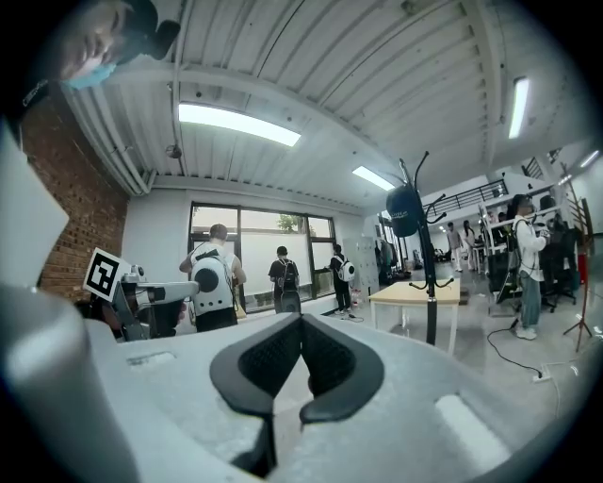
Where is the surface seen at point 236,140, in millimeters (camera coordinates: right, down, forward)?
(-890, -1383, 1517)

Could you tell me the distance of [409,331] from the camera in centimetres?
168.5

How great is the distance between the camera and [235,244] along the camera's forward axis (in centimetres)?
263.5

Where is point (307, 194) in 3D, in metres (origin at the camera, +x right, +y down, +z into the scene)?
(0.071, -1.200, 3.270)

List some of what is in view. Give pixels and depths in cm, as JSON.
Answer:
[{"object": "cap", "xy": [402, 210], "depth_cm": 56.6}]

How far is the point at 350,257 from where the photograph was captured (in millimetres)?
3564

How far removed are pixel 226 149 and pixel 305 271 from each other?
2.890m

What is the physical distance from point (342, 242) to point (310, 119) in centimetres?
304.5

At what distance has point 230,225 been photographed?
2.646m

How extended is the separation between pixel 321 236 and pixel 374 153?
245.1 centimetres

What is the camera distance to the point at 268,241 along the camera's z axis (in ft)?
9.966

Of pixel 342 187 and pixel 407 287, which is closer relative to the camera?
pixel 407 287

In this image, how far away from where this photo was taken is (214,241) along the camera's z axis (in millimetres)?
1121

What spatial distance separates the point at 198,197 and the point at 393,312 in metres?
4.383

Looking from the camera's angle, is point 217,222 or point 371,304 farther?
point 217,222

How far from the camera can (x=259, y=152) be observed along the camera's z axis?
1.807m

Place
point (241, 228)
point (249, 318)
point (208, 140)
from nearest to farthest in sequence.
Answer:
point (208, 140), point (249, 318), point (241, 228)

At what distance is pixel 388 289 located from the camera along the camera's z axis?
1.813 metres
